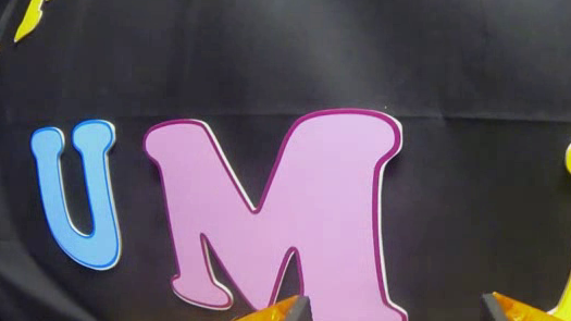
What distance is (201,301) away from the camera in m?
0.484

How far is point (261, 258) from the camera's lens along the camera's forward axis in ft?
1.348

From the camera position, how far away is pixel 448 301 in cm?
31.7

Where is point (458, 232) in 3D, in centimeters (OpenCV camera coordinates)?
(16.5, 8.2, 30.4)

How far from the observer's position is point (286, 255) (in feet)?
1.291

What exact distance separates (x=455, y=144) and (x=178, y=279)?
444 millimetres

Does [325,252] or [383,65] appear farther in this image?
[325,252]

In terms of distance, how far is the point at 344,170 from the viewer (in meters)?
0.349

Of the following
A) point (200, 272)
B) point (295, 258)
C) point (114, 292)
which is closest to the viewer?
point (295, 258)

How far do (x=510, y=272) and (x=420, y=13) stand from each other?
321 millimetres

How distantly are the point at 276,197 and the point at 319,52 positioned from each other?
0.604 ft

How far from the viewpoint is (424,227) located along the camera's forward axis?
12.56 inches

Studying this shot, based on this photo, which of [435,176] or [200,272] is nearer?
[435,176]

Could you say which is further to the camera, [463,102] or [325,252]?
[325,252]

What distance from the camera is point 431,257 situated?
0.320 meters

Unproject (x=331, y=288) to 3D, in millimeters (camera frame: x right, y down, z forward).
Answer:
(44, 166, 374)

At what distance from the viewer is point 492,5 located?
271mm

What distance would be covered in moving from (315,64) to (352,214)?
0.184m

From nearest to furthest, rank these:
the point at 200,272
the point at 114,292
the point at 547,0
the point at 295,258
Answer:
1. the point at 547,0
2. the point at 295,258
3. the point at 200,272
4. the point at 114,292

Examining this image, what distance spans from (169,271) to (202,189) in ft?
0.602

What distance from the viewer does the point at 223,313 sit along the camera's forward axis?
1.546 feet

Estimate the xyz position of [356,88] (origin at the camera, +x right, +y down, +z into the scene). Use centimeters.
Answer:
(6.9, -8.2, 34.1)

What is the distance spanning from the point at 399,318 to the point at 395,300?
1.09 inches
